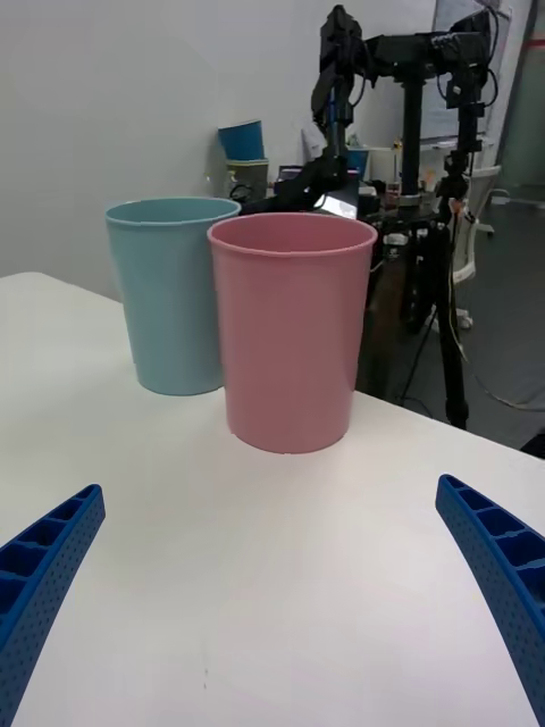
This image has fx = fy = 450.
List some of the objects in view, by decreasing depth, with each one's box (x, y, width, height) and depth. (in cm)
- blue cup: [347, 148, 22, 33]; 267.0 cm
- blue cup: [218, 120, 47, 41]; 193.4 cm
- light blue plastic cup: [106, 198, 134, 197]; 48.1 cm
- pink plastic cup: [208, 214, 169, 239]; 38.1 cm

